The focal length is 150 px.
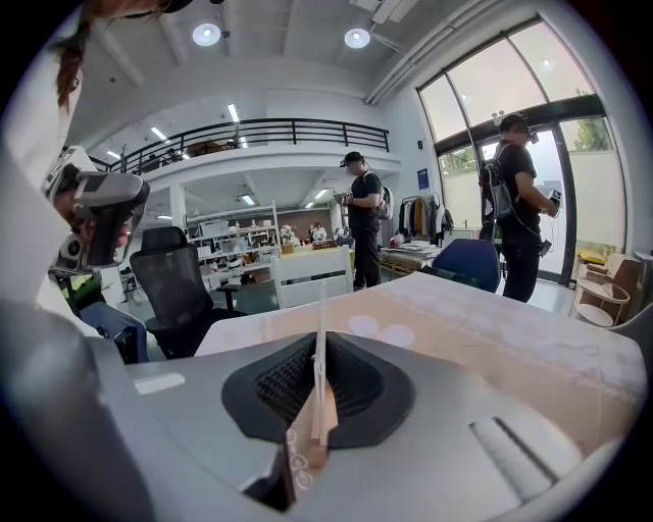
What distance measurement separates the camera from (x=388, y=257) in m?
3.10

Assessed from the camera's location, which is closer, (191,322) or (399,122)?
(191,322)

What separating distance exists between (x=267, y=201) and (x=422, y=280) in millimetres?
6634

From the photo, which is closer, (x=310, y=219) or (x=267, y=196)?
(x=267, y=196)

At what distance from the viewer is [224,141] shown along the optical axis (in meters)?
2.73

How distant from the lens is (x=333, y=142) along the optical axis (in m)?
3.26

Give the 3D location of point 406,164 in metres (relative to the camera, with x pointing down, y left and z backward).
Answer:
(-2.442, -2.083, -3.363)

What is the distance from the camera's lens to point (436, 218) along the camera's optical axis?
261.1cm

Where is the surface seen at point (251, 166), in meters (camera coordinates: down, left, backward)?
(-1.862, 1.505, -2.663)

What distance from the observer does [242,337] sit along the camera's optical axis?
28.4cm

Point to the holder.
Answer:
(321, 423)

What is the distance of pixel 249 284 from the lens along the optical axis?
336.2 centimetres

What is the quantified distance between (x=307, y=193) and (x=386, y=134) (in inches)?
129.67

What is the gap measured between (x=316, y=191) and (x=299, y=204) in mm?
1334

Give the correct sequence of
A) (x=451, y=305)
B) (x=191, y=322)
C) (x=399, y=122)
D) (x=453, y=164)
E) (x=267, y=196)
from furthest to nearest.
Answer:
(x=267, y=196) → (x=399, y=122) → (x=453, y=164) → (x=191, y=322) → (x=451, y=305)

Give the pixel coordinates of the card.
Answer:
[321,311]

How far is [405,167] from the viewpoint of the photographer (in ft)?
11.22

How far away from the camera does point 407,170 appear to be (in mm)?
3390

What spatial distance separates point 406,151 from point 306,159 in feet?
8.50
